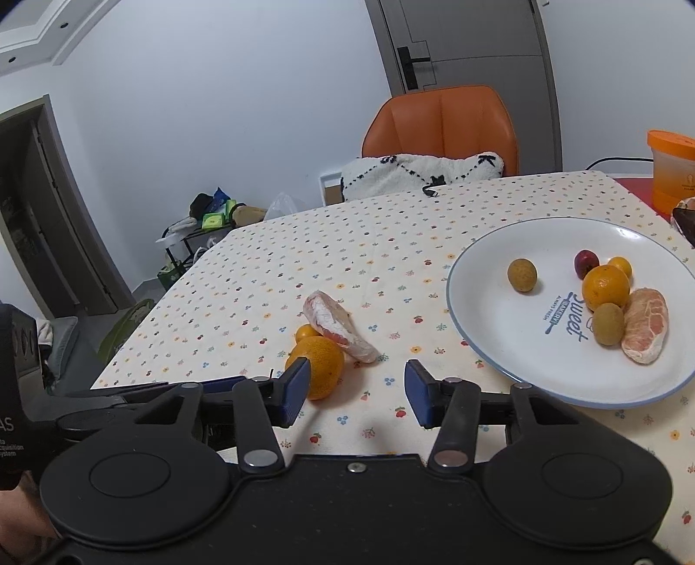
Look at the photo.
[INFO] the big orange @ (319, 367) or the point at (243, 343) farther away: The point at (243, 343).
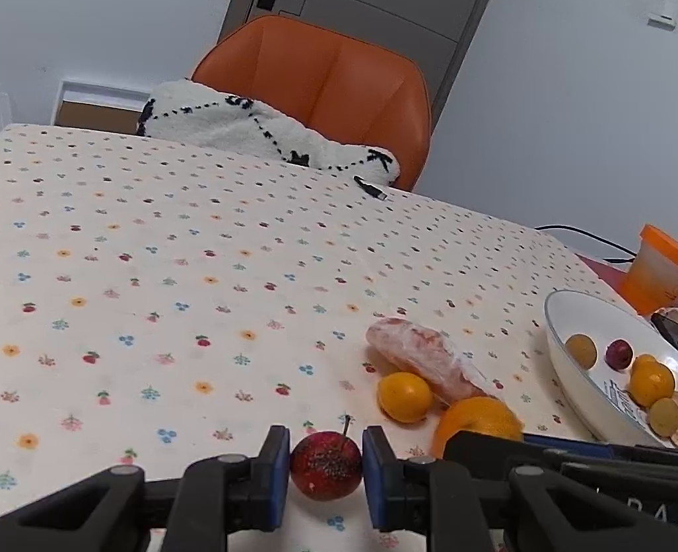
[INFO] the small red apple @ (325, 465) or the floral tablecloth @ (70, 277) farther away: The floral tablecloth.
